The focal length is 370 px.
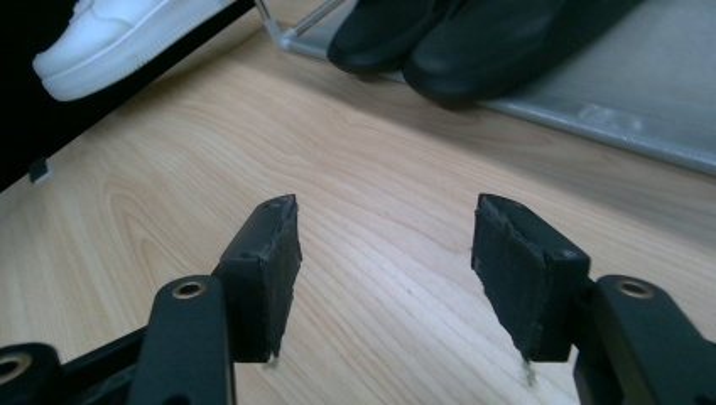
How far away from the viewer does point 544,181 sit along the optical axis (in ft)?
0.694

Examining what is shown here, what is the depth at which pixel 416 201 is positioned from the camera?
23.1 cm

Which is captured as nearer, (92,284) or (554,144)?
(554,144)

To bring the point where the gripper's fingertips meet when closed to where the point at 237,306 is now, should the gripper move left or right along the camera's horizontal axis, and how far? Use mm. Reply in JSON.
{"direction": "left", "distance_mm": 32}

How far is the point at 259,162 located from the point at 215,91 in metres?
0.156

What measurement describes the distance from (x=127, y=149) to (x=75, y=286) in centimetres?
16.3

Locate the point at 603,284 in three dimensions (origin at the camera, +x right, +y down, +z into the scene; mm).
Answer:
(46, 15, 68)

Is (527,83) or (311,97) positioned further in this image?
(311,97)

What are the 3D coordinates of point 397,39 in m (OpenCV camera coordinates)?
(0.032, -0.127, 0.285)

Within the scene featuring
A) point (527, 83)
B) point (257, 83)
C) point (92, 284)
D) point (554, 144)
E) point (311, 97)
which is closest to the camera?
point (554, 144)

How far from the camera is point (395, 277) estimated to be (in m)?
0.204

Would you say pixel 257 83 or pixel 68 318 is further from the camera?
pixel 257 83

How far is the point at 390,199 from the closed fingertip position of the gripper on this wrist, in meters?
0.127

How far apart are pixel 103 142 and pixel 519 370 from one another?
466 millimetres

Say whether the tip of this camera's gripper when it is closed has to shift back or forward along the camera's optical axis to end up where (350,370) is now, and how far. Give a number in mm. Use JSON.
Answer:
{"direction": "forward", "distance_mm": 69}

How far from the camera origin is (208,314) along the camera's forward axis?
0.062 metres

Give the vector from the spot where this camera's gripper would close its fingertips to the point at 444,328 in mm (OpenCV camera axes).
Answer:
(34, 55, 67)

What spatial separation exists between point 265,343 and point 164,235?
251mm

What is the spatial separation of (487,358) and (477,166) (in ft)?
0.382

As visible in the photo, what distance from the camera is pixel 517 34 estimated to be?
23.9cm

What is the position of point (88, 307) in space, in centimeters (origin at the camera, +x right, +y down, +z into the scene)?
(-19.5, 7.7, 26.5)

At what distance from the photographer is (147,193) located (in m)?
0.328

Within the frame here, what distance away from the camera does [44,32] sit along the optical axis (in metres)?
0.394

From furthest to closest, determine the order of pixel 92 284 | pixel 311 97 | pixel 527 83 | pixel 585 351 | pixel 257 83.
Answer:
pixel 257 83, pixel 311 97, pixel 92 284, pixel 527 83, pixel 585 351

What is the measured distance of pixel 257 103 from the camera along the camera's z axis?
0.362 meters

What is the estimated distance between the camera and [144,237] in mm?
293
